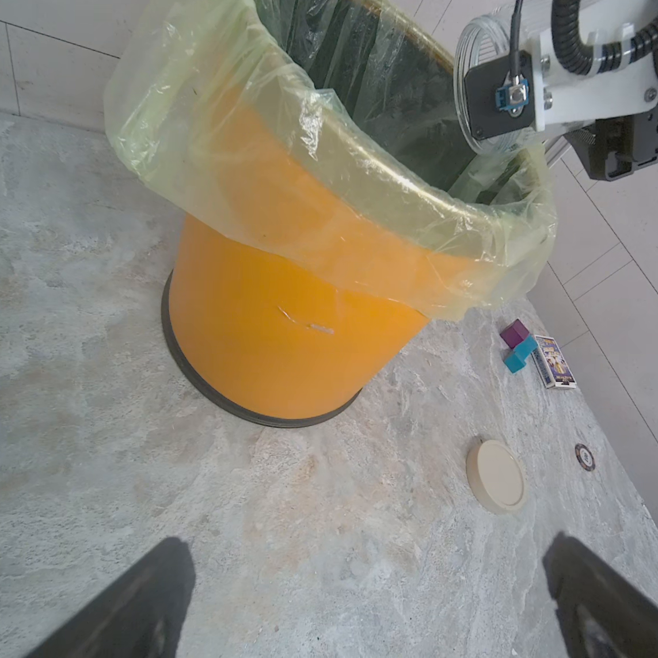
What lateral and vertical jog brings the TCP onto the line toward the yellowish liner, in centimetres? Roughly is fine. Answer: 5 cm to the left / 9 cm up
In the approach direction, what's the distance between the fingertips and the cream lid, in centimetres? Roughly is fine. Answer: 27 cm
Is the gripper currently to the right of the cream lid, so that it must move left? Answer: No
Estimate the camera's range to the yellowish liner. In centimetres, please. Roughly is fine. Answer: 17 cm
